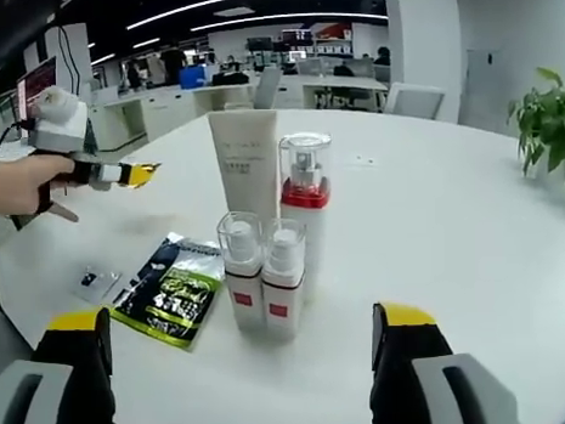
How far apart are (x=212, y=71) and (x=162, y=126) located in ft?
3.06

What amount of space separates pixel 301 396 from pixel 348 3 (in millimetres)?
6692

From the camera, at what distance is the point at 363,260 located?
12.37 inches

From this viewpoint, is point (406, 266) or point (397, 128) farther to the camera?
point (397, 128)

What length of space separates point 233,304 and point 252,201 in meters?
0.09

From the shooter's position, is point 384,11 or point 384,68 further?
point 384,11

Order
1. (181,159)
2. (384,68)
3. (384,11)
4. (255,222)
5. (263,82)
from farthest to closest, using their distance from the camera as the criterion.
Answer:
1. (384,11)
2. (384,68)
3. (263,82)
4. (181,159)
5. (255,222)

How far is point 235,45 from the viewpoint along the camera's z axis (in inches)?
204.90

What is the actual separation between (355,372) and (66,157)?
1.238 ft

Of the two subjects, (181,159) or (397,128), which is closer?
(181,159)

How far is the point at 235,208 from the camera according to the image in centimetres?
23.6

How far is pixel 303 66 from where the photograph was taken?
10.942 ft

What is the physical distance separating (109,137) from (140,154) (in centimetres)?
317.4

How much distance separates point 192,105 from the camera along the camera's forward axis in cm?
248.3

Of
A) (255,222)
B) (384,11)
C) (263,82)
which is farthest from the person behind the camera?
(384,11)

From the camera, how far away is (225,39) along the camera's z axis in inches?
202.03

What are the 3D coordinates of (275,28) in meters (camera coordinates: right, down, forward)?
(0.001, -4.343, 5.003)

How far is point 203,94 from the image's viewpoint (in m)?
2.60

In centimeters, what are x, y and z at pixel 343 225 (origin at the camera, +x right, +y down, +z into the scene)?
(9.1, 2.0, 37.7)

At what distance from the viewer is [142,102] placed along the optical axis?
2555 mm

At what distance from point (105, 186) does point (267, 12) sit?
6.39m

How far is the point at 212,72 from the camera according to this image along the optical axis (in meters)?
2.72

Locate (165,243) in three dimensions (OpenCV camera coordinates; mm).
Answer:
(-166, 48, 342)
